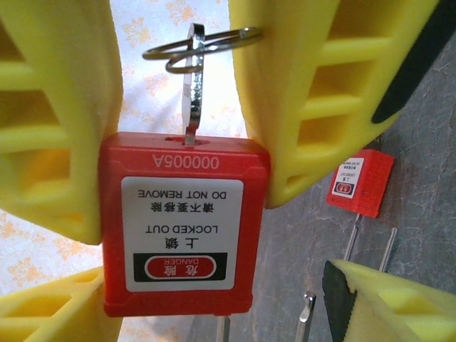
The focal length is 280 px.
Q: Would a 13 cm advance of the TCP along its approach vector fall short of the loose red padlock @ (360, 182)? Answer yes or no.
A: No.
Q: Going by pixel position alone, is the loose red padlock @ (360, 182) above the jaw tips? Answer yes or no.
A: Yes.
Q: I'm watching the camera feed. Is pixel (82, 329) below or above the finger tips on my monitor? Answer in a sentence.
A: In the photo, pixel (82, 329) is below the finger tips.
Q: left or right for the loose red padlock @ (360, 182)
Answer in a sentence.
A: Measured against the claw, the loose red padlock @ (360, 182) lies right.
